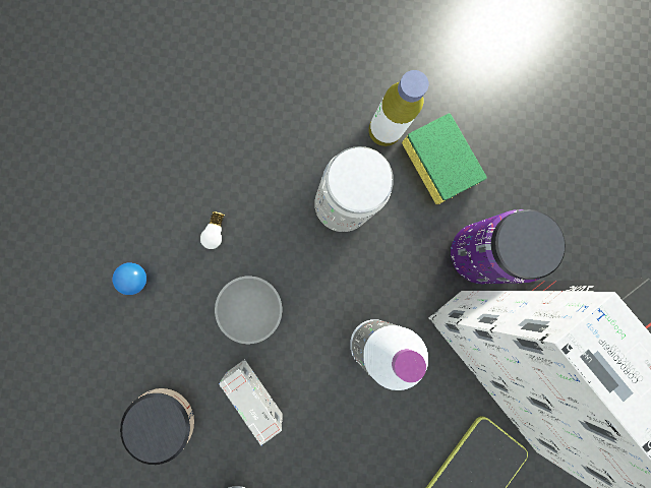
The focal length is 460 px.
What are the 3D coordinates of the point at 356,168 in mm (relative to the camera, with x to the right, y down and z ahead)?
(31, -79, 484)

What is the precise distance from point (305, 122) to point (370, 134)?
91 millimetres

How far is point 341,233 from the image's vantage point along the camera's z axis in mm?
627

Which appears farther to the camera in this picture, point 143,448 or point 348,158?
point 143,448

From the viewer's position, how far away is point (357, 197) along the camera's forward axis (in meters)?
0.48

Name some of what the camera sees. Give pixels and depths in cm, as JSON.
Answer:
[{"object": "bottle", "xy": [390, 354], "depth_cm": 46.9}, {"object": "jar", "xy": [509, 248], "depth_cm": 50.7}]

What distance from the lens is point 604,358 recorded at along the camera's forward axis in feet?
1.12

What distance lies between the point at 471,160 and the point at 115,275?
47.7cm

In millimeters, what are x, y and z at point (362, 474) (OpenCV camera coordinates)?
(46, 295, 599)

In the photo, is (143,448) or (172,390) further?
(172,390)

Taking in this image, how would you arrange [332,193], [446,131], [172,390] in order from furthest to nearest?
[446,131]
[172,390]
[332,193]

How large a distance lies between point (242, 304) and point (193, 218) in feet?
0.44

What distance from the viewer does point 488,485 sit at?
1.981ft

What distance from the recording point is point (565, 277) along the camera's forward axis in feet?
2.13

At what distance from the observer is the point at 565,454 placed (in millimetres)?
516

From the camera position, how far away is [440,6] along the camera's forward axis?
671 mm

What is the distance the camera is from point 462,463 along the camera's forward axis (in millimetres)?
604

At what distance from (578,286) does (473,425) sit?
0.22 meters
